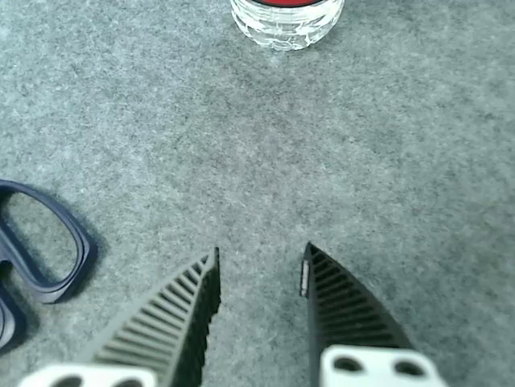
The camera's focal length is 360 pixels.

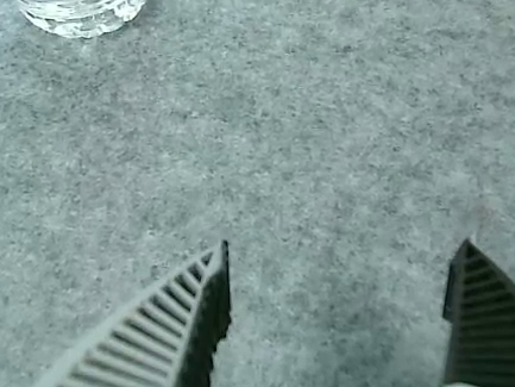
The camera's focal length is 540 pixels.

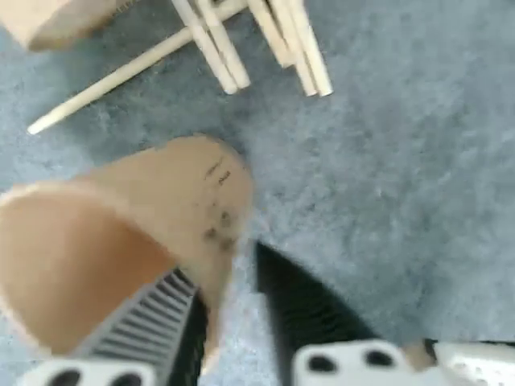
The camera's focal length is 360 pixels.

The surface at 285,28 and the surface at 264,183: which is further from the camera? The surface at 264,183.
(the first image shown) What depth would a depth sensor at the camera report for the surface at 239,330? ~15.6cm.
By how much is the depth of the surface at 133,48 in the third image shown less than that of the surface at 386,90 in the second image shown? 4.9cm.
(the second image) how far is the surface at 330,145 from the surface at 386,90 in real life ~3.2cm.
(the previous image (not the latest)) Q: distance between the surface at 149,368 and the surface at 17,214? ~12.9cm.
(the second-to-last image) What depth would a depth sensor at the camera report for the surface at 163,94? ~20.9cm.
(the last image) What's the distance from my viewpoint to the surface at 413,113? ~15.7cm.
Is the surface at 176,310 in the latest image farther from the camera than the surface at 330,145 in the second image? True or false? False.
